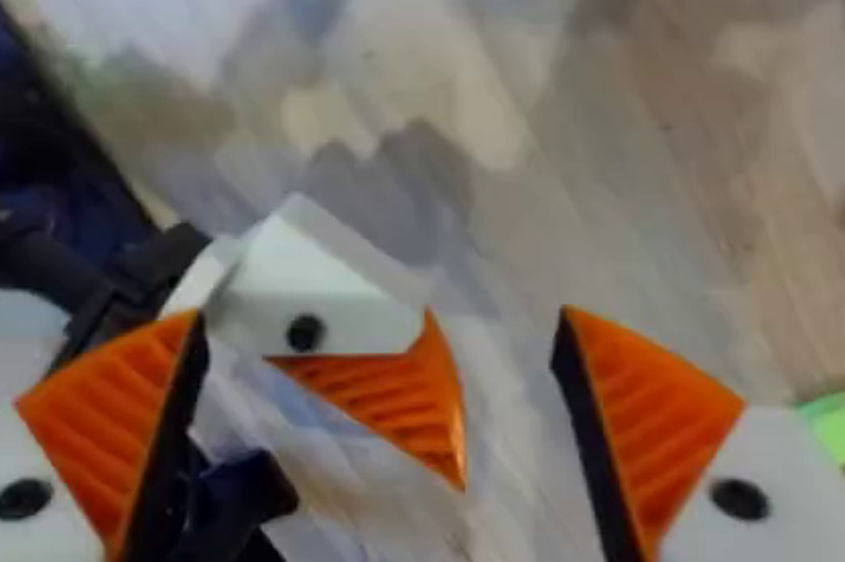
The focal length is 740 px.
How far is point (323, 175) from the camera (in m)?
0.368
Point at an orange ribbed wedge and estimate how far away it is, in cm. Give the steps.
Position in the image: (397, 392)
Endpoints: (367, 424), (434, 322)
Apparent span = √((434 − 367)² + (424 − 322)²) = 122 px
Actual span ≈ 3.7 cm
Distance = focal length × actual span / apparent span = 740 × 3.7 / 122 = 22.4 cm
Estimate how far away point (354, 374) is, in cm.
21.6
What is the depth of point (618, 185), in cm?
33.4
